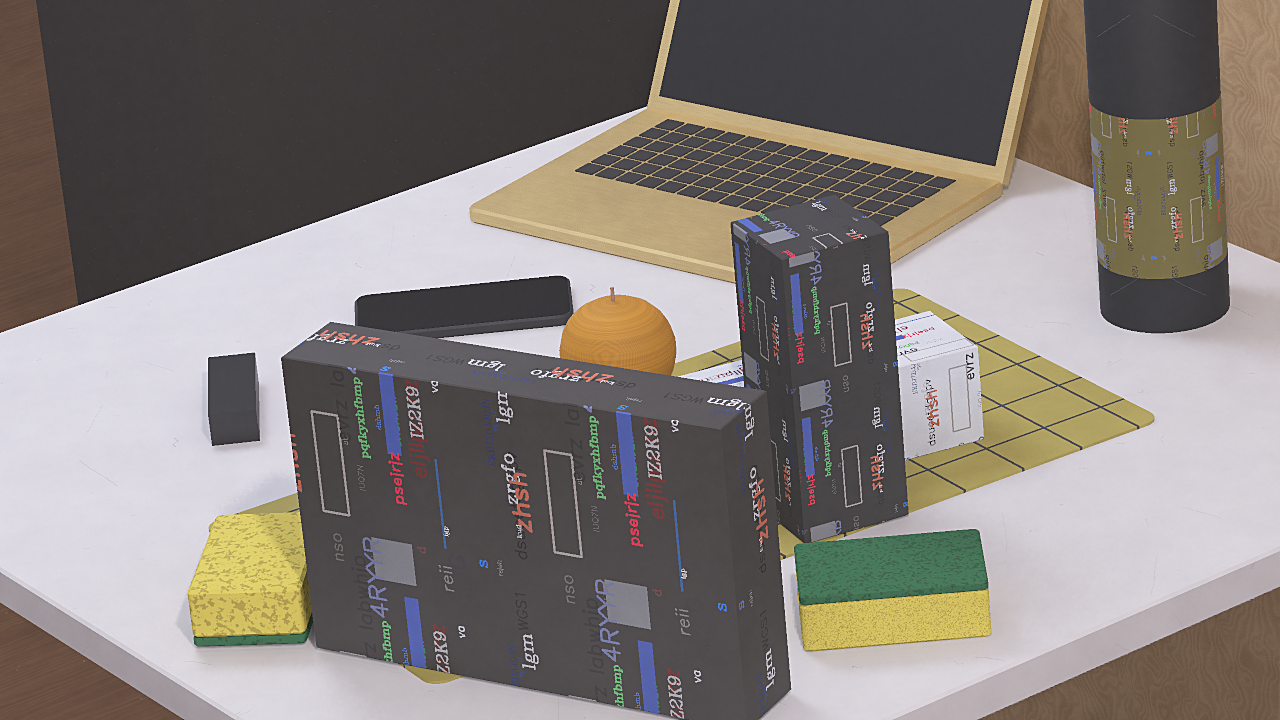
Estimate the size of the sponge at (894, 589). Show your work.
Physical span: about 11.4 cm
Edges: (798, 598), (987, 582)
Apparent span = sqrt((987 - 798)^2 + (598 - 582)^2) = 190 px
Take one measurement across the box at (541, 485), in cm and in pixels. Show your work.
Physical span: about 20.6 cm
Edges: (510, 684), (562, 358)
Apparent span = sqrt((562 - 510)^2 + (684 - 358)^2) = 330 px
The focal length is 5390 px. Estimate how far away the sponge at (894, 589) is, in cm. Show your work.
Depth = focal length * physical span / apparent span = 5390 * 11.4 / 190 = 323.4 cm
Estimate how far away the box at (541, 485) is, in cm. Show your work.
Depth = focal length * physical span / apparent span = 5390 * 20.6 / 330 = 336.5 cm
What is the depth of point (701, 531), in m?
3.115
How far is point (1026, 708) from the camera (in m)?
4.255
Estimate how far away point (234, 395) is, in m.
3.608
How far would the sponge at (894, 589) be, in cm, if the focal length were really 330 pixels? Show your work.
Depth = focal length * physical span / apparent span = 330 * 11.4 / 190 = 19.8 cm
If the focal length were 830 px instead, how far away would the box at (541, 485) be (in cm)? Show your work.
Depth = focal length * physical span / apparent span = 830 * 20.6 / 330 = 51.8 cm
